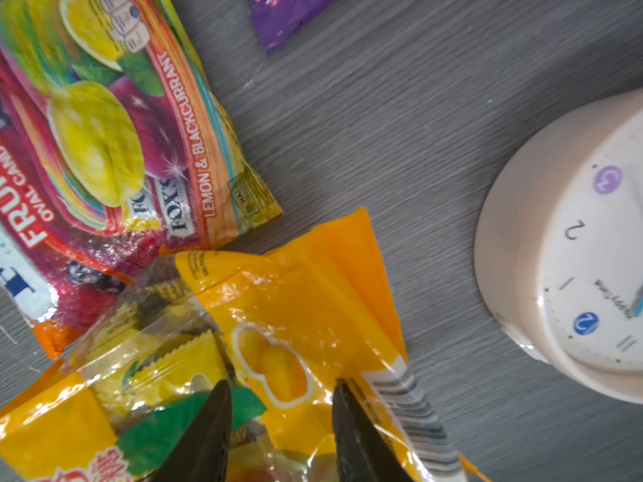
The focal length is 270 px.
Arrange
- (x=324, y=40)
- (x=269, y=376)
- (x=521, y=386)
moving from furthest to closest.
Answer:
1. (x=521, y=386)
2. (x=324, y=40)
3. (x=269, y=376)

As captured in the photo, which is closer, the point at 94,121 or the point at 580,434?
the point at 94,121

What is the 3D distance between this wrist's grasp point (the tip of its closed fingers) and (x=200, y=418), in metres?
0.031

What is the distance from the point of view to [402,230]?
14.4 cm

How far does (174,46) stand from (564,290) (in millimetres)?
183

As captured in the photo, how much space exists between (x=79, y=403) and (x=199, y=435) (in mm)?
59

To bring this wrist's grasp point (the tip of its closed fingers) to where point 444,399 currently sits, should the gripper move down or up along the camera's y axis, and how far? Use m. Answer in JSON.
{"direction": "down", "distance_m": 0.035}

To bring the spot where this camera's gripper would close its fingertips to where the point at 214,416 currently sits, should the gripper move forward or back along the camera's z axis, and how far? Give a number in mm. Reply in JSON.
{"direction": "back", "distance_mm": 22}

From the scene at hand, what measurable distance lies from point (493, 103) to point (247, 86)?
0.113 meters

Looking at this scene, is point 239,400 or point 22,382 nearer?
point 239,400

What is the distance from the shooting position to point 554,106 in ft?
0.452

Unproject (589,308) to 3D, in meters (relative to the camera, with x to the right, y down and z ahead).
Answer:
(0.109, 0.026, 0.128)

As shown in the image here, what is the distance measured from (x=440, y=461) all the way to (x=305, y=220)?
99mm

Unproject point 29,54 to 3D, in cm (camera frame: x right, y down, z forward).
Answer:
(-11.4, -6.8, 9.0)

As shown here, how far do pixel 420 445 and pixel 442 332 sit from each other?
79 mm

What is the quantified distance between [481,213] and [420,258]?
3.5 cm

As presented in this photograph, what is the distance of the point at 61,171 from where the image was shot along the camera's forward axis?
9.5 cm

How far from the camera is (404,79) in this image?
0.422ft

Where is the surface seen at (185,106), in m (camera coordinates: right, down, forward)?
(-0.057, -0.052, 0.106)

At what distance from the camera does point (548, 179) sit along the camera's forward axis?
117 millimetres

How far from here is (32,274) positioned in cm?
10.2

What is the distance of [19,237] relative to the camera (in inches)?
3.83

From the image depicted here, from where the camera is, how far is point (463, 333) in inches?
6.27

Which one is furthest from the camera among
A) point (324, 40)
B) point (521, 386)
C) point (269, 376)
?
point (521, 386)

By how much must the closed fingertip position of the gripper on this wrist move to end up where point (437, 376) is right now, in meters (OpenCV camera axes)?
(0.077, 0.021, 0.070)

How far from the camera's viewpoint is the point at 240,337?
0.284 ft

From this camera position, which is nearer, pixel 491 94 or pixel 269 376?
pixel 269 376
